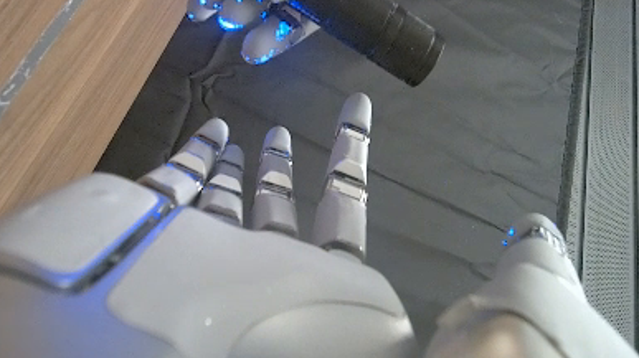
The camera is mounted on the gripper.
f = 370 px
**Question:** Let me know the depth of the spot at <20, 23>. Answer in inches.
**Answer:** About 9.4 inches

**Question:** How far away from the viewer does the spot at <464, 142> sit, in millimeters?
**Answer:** About 744 millimeters

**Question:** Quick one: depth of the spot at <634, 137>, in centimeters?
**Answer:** About 151.2 centimeters

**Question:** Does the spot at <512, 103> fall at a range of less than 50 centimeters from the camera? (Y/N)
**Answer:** N

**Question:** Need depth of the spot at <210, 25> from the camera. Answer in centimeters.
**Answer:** About 59.5 centimeters

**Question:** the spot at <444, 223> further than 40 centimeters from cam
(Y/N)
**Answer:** Y

